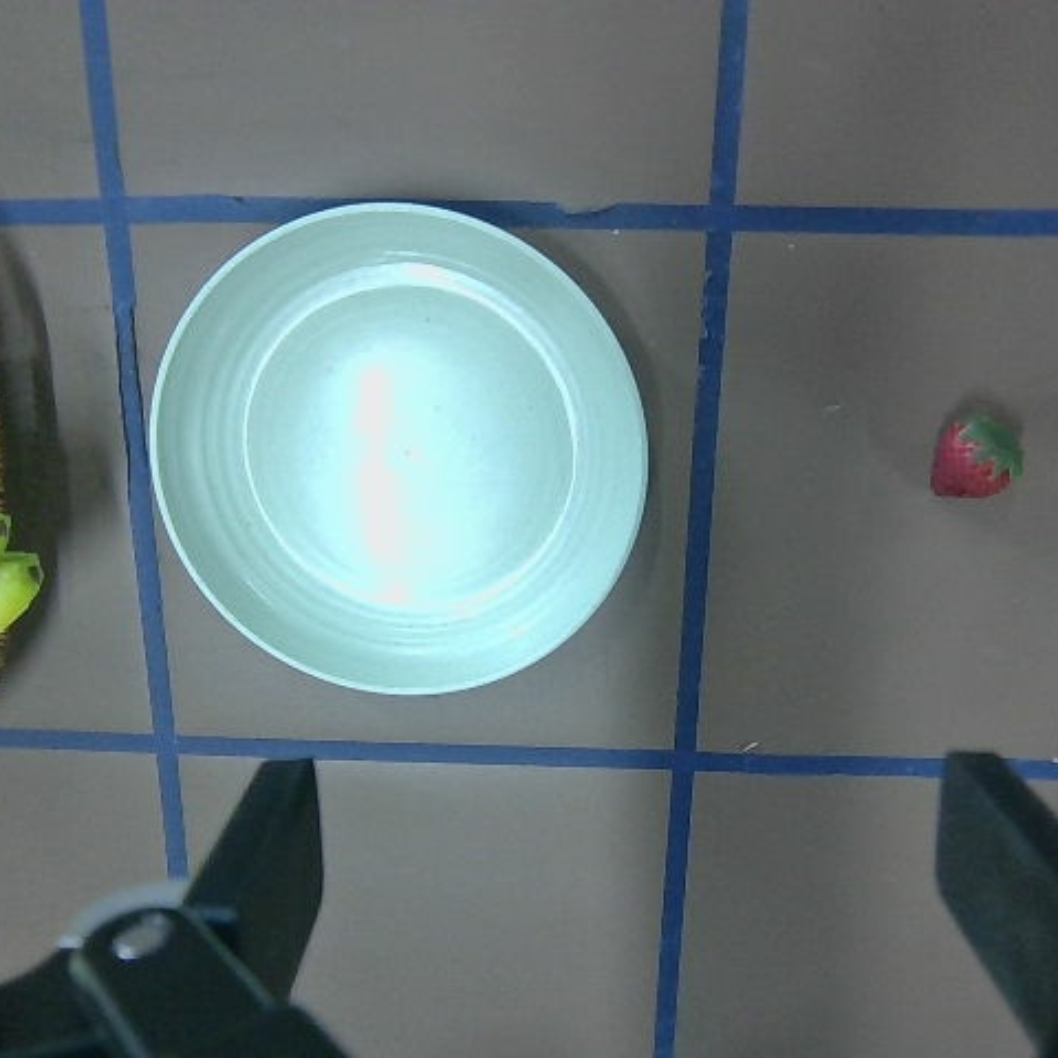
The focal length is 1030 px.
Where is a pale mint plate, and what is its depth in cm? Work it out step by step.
Position in the image: (400, 439)
Endpoints: (150, 448), (646, 448)
Size in the image = 646 − 150 = 496 px
Real size ≈ 19.6 cm
Distance = focal length × real size / size in the image = 1030 × 19.6 / 496 = 40.7 cm
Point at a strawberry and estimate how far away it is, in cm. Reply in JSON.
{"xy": [979, 457], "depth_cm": 39.4}
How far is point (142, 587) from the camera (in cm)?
45.2
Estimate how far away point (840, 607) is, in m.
0.44
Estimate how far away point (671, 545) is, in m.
0.44
